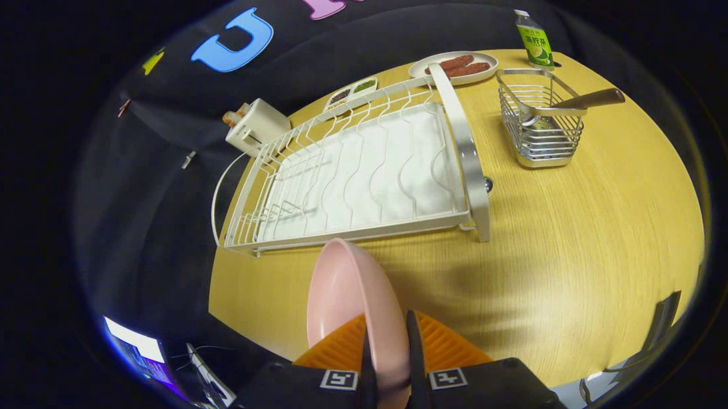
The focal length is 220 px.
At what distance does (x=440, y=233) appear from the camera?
8.93 inches

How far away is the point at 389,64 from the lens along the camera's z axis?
561mm

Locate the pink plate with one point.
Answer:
[351,299]

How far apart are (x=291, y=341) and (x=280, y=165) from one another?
424 mm

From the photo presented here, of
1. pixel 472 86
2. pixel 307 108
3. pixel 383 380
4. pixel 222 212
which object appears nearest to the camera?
pixel 383 380

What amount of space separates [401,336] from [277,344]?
0.31m

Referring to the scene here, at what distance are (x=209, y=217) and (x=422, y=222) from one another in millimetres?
1058

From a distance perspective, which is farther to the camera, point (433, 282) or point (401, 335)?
point (433, 282)

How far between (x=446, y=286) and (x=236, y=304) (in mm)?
454

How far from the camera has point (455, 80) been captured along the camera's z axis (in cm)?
31.1

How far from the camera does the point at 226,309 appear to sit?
40.6 centimetres

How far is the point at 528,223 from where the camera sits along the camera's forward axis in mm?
176

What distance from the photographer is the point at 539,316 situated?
12.7 cm

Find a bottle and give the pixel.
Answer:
(535, 40)

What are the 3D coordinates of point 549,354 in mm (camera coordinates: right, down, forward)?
(169, 158, 96)

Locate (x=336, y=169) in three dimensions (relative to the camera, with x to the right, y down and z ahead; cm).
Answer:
(-4.8, -6.8, 36.4)

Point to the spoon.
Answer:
[578,102]

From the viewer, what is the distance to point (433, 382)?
50 millimetres

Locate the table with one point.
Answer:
(595, 244)

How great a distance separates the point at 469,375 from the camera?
0.162ft

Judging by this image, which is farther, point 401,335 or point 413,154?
point 413,154
